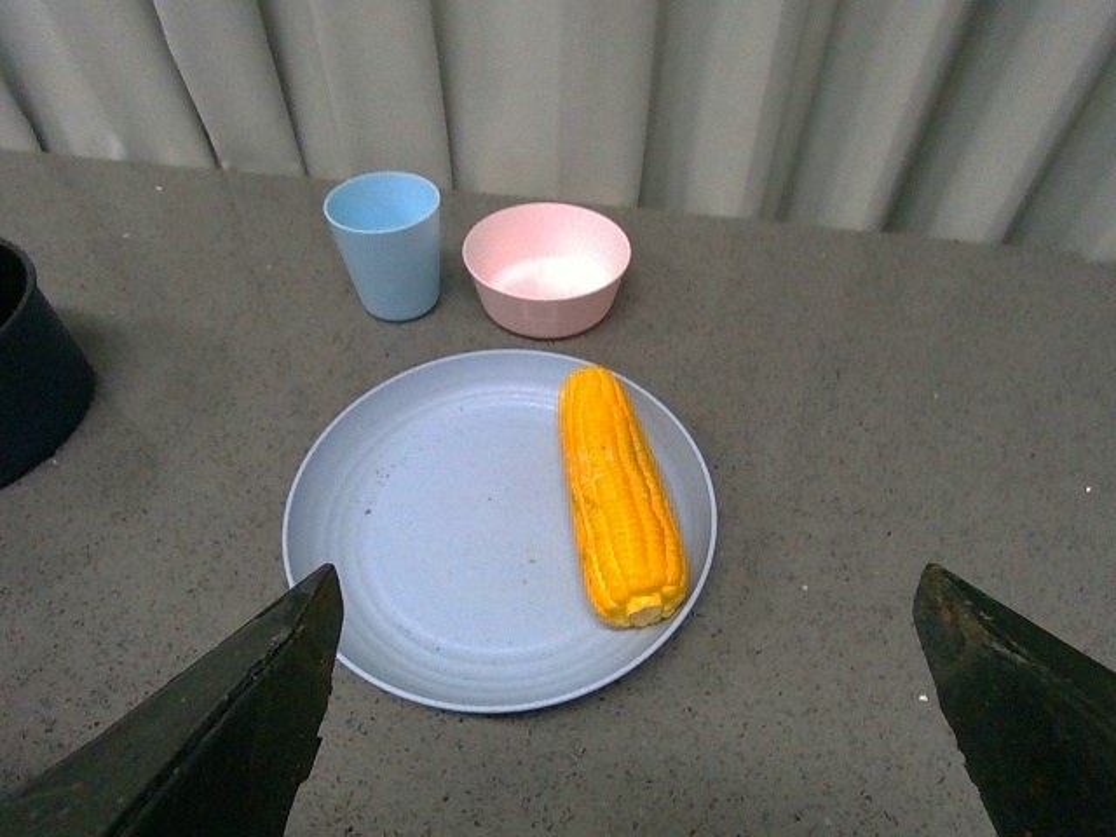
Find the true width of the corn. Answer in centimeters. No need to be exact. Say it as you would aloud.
Five centimetres.
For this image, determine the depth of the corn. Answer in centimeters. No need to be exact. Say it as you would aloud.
Thirty-two centimetres.
